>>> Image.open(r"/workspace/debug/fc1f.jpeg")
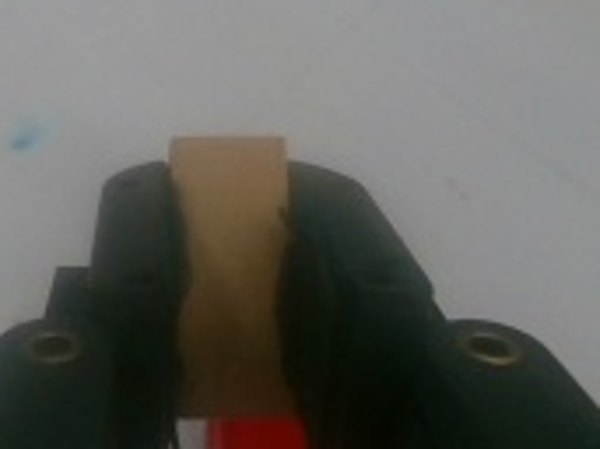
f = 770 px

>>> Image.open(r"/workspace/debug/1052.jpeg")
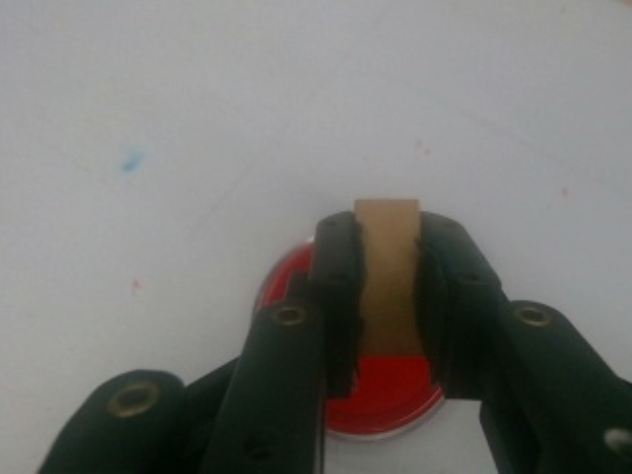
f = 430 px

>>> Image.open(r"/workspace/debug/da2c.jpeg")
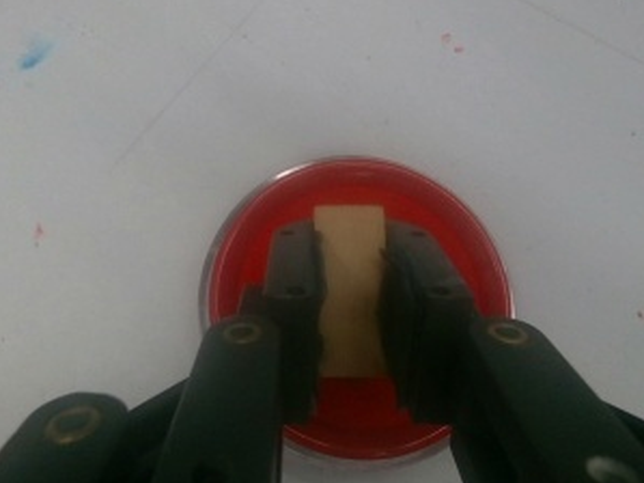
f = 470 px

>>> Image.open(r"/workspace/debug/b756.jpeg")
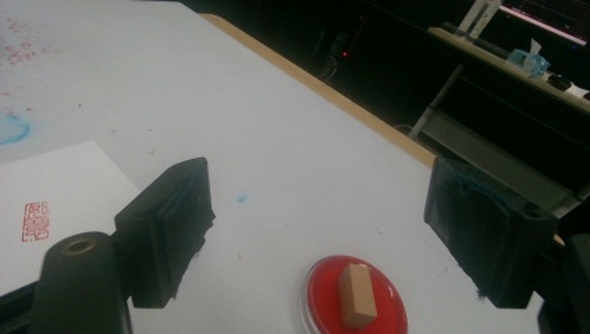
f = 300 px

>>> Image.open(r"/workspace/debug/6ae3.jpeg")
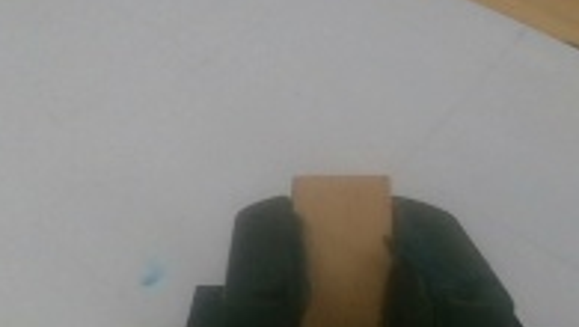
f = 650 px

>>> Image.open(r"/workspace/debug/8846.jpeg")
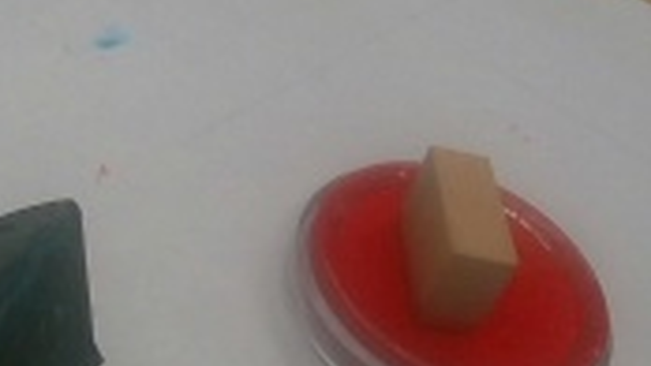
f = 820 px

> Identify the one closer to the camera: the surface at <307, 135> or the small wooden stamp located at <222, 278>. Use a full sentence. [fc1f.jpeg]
Comparing the surface at <307, 135> and the small wooden stamp located at <222, 278>, the smaller distance from the camera belongs to the small wooden stamp located at <222, 278>.
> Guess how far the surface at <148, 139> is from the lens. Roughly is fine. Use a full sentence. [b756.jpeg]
The range from the camera to the surface at <148, 139> is 290mm.
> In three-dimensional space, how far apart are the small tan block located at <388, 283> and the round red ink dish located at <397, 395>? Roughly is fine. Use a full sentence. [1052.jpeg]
A straight line from the small tan block located at <388, 283> to the round red ink dish located at <397, 395> would be 71mm long.
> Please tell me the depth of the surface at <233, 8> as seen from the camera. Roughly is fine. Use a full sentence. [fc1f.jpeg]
The surface at <233, 8> has a depth from the camera of 269mm.
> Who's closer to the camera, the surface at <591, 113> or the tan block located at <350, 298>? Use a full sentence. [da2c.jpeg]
From the camera's viewpoint, the closer of the surface at <591, 113> and the tan block located at <350, 298> is the tan block located at <350, 298>.
